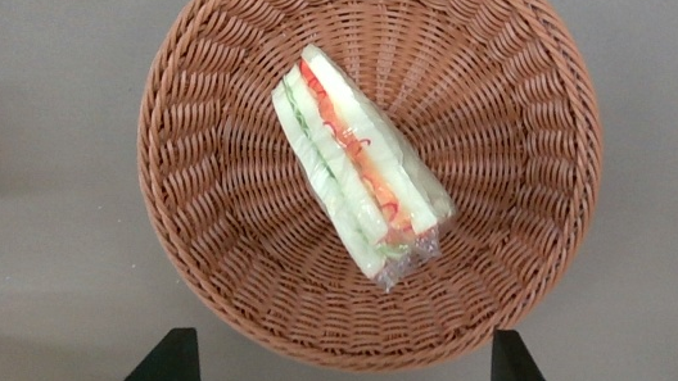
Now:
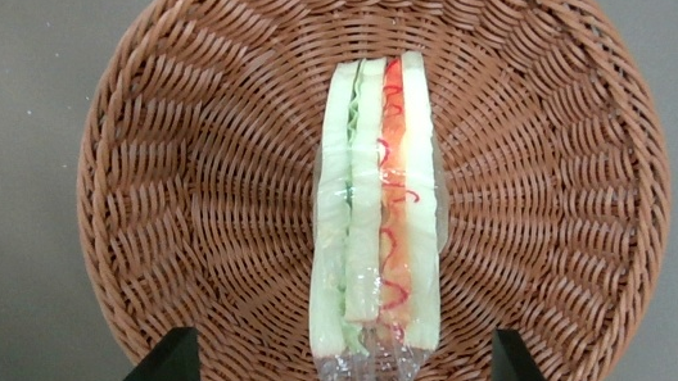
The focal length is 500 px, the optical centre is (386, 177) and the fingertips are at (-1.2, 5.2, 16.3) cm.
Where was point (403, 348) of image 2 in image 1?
[417, 237]
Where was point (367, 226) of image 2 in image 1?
[350, 180]
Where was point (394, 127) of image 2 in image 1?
[326, 107]
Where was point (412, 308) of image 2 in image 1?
[405, 209]
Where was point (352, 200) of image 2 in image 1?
[333, 173]
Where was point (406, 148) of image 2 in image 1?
[341, 114]
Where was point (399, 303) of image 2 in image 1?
[396, 212]
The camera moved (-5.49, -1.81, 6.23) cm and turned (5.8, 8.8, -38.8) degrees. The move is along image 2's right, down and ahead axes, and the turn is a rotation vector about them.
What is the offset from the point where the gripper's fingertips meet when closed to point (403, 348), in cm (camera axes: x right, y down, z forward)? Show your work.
Match in image 1: (417, 237)
Lens distortion: small
Corrected for the turn = (417, 237) rotated by (-5.8, -8.8, 38.8) degrees = (283, 267)
Disparity in x = 283 - 403 = -120 px
Pixels from centre = 283 - 386 = -103 px
Depth = (focal length * move right - pixels from centre * move ahead) / disparity = (500 * (-5.49) - (-103) * 6.23) / (-120) = (-2745 - (-641.69)) / (-120) = -2103.31 / (-120) = 17.5 cm
Right of the camera = (x - centre x) * depth / focal length = (403 - 386) * 17.5 / 500 = 0.6 cm
Down from the camera = (y - centre y) * depth / focal length = (348 - 177) * 17.5 / 500 = 6.0 cm
Offset = (right, down, depth) - fingertips = (0.6, 6.0, 17.5) - (-1.2, 5.2, 16.3) = (1.8, 0.8, 1.2) cm
Would closing now pinch that exact spot? maybe
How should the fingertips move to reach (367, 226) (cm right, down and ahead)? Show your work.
Match in image 1: (350, 180)
Lens distortion: small
Corrected for the turn = (350, 180) rotated by (-5.8, -8.8, 38.8) degrees = (266, 178)
Disparity in x = 266 - 367 = -101 px
Pixels from centre = 266 - 386 = -120 px
Depth = (focal length * move right - pixels from centre * move ahead) / disparity = (500 * (-5.49) - (-120) * 6.23) / (-101) = (-2745 - (-747.6)) / (-101) = -1997.4 / (-101) = 19.8 cm
Right of the camera = (x - centre x) * depth / focal length = (367 - 386) * 19.8 / 500 = -0.8 cm
Down from the camera = (y - centre y) * depth / focal length = (226 - 177) * 19.8 / 500 = 1.9 cm
Offset = (right, down, depth) - fingertips = (-0.8, 1.9, 19.8) - (-1.2, 5.2, 16.3) = (0.4, -3.3, 3.5) cm
Would closing now pinch that exact spot? no
